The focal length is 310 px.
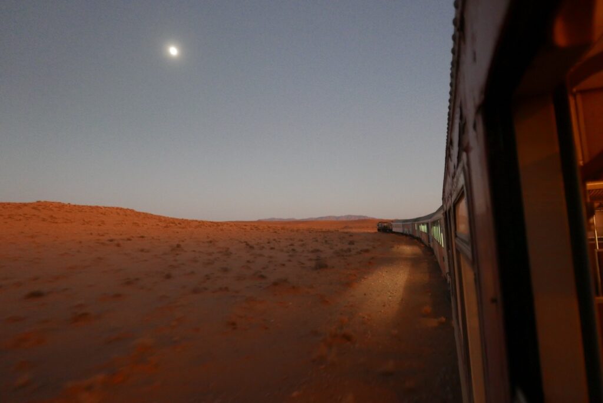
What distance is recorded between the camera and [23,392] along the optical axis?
13.0 feet

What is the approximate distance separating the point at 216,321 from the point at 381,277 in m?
6.20

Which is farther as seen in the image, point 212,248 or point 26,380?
point 212,248

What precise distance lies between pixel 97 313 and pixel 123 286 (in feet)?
7.27

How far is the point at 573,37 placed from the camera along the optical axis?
88 cm

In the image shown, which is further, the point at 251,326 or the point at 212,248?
the point at 212,248

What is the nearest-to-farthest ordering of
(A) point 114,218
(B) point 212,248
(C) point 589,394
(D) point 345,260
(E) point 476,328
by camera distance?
(C) point 589,394 < (E) point 476,328 < (D) point 345,260 < (B) point 212,248 < (A) point 114,218

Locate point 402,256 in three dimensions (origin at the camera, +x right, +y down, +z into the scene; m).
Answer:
(5.26, 2.85, 16.38)

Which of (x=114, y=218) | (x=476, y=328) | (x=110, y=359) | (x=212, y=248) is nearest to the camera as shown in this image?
(x=476, y=328)

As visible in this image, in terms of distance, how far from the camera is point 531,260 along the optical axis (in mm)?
1175

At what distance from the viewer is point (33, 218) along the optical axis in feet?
98.1

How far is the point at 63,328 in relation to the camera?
600 centimetres

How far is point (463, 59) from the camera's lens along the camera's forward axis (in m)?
1.58

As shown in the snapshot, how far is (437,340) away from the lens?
5531 mm

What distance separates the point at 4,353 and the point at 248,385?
3.98 metres

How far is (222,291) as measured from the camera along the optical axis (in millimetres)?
9023

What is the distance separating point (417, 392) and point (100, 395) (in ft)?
13.2

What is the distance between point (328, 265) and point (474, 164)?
12479 mm

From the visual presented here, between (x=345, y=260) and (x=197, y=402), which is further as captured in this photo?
(x=345, y=260)

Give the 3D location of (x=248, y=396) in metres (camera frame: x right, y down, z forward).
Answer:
(-0.68, 2.51, 4.05)

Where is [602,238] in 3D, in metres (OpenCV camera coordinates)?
(3.77, 0.46, 3.93)

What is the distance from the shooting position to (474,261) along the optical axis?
165cm

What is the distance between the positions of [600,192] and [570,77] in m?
2.84
